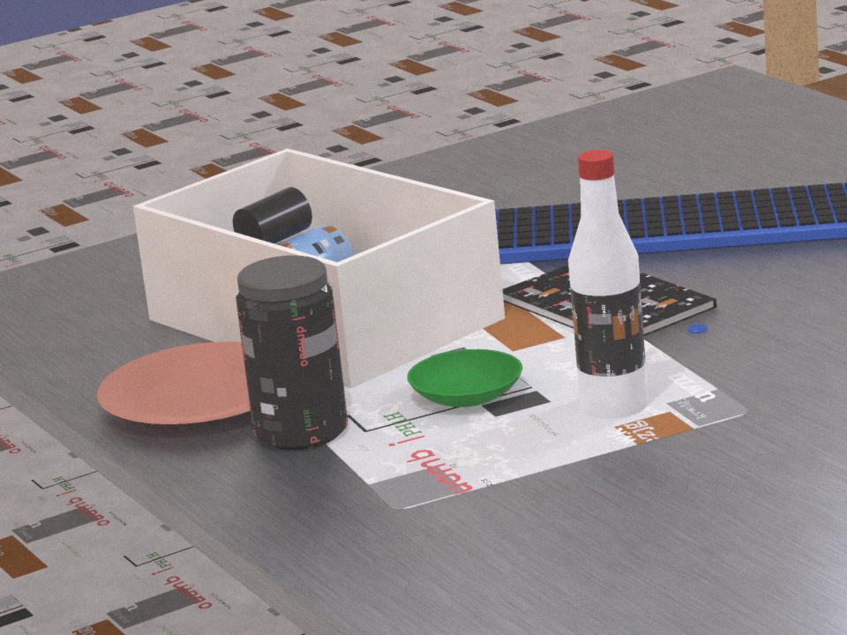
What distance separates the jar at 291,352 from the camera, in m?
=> 2.23 m
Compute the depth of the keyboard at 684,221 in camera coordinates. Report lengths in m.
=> 2.66 m
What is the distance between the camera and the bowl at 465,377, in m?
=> 2.37 m
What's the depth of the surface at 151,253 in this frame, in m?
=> 2.55 m
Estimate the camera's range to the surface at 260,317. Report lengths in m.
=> 2.22 m
